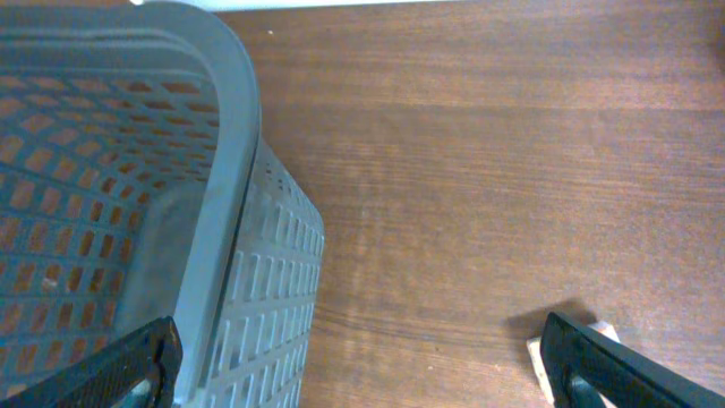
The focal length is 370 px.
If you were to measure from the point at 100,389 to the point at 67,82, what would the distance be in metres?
0.26

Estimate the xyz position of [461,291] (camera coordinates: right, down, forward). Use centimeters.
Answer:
(10.3, 9.2, 38.8)

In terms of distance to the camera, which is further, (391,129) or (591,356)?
(391,129)

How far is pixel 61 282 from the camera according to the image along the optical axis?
13.36 inches

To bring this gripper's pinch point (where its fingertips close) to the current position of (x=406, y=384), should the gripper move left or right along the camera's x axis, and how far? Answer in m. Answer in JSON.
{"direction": "right", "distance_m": 0.044}

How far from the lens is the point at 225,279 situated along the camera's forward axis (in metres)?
0.15

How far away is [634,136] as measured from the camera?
389mm

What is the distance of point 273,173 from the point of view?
227 mm

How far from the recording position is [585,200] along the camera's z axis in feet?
1.26

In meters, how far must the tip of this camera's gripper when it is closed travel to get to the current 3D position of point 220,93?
0.12

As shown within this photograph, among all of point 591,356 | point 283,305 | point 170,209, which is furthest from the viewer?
point 170,209

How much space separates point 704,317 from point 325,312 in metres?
0.37

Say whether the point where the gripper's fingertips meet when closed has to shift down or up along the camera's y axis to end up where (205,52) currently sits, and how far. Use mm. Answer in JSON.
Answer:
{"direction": "up", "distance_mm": 103}

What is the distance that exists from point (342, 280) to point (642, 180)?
334 millimetres

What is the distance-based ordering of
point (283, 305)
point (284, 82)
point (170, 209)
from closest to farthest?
1. point (283, 305)
2. point (170, 209)
3. point (284, 82)

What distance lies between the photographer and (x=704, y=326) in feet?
1.11

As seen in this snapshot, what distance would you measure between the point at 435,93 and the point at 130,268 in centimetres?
41.8

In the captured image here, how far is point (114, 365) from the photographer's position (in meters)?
0.07

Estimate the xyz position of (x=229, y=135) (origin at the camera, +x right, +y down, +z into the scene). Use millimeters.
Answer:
(-57, -29, 155)

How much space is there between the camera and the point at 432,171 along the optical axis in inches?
16.74

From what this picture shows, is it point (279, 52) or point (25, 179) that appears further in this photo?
point (279, 52)

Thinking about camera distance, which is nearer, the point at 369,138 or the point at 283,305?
the point at 283,305

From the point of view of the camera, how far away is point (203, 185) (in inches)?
17.65

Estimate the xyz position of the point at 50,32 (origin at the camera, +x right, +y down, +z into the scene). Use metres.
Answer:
(-0.164, -0.090, 0.190)

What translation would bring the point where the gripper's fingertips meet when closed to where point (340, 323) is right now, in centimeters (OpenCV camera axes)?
(-2.5, 9.7, 31.1)

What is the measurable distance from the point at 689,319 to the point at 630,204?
0.12m

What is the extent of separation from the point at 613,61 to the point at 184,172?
1.654 ft
